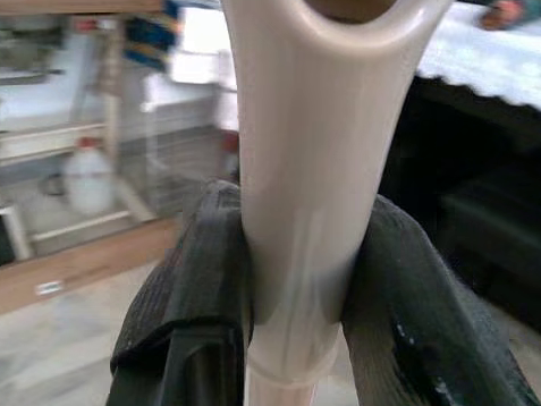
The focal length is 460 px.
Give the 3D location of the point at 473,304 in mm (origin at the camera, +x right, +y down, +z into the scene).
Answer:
(28, 14, 64)

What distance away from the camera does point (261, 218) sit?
0.238ft

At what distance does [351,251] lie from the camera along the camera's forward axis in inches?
2.98

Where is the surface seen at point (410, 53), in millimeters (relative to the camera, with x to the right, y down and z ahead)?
(17, -19, 57)

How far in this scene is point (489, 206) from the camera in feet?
2.983

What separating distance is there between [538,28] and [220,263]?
1084 millimetres

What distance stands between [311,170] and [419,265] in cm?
2.2

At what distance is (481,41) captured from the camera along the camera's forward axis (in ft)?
2.868

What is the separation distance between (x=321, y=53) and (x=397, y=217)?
0.036 metres

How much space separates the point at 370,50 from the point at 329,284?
4.1cm

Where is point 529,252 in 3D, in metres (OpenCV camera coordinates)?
(0.472, 0.090, 0.856)

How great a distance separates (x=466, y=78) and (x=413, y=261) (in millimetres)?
946

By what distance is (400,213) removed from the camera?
8.1 centimetres

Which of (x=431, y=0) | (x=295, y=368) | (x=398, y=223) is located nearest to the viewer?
(x=431, y=0)

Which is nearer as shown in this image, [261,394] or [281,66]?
[281,66]

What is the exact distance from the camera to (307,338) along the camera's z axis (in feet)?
0.302

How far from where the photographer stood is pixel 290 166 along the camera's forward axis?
64 millimetres

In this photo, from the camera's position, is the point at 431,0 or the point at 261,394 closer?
the point at 431,0

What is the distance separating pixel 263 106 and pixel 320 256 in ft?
0.088

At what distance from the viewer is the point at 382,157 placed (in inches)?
2.61

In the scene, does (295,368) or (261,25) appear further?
(295,368)

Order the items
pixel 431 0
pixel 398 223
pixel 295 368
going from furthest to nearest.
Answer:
pixel 295 368
pixel 398 223
pixel 431 0

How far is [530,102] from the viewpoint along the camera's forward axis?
838 mm
